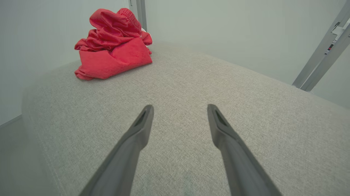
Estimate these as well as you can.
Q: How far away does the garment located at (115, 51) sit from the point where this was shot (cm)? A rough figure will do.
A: 32 cm
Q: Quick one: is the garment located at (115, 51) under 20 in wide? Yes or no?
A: Yes
